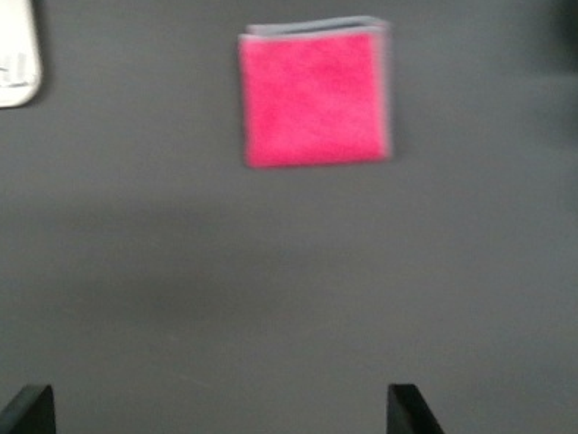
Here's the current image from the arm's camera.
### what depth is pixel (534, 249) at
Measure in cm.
Around 52.4 cm.

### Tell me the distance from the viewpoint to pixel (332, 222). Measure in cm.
Around 52.8 cm.

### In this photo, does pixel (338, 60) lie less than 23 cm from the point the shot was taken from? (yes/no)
No.

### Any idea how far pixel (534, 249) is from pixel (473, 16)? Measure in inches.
Around 8.3 in.

